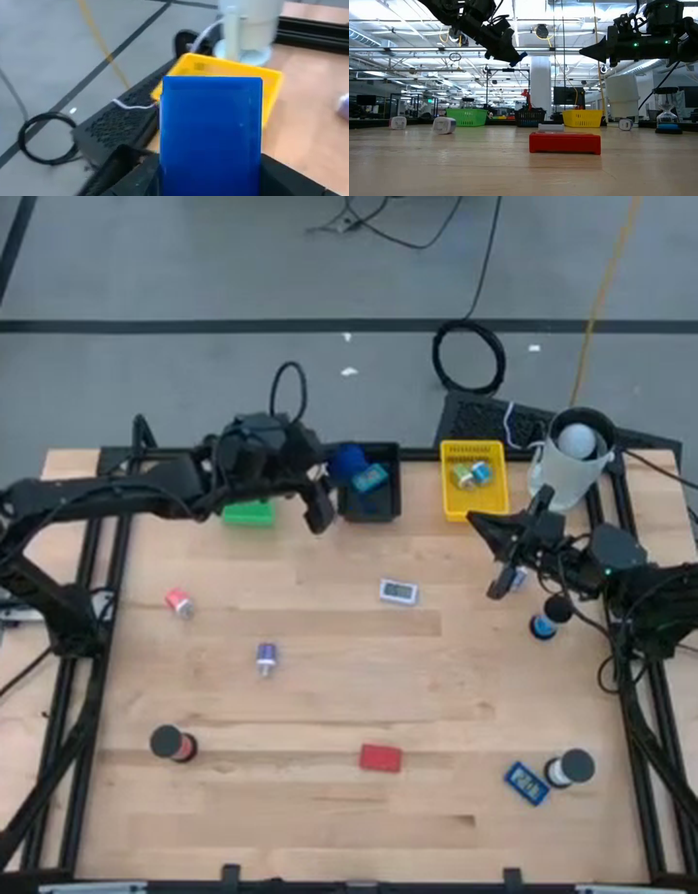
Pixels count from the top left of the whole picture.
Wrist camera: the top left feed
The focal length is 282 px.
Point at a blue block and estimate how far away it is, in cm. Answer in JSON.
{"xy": [210, 164], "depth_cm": 9.5}
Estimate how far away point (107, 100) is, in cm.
174.6
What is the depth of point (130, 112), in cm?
83.4
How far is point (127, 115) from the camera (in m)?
0.826
